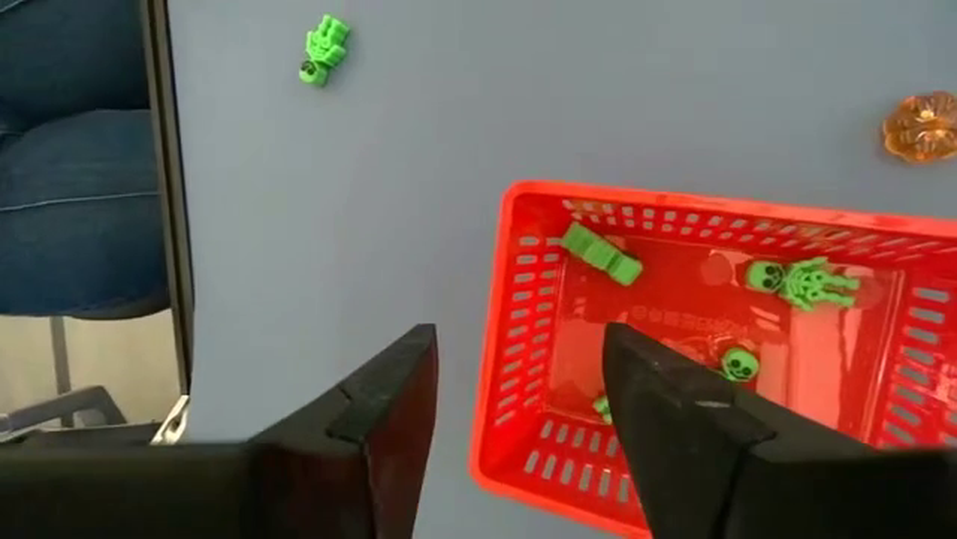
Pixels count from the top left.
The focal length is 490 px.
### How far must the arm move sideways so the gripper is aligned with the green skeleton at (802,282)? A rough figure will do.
Right: 106 millimeters

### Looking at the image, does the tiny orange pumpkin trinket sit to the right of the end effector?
Yes

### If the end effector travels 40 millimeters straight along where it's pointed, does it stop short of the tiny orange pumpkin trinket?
Yes

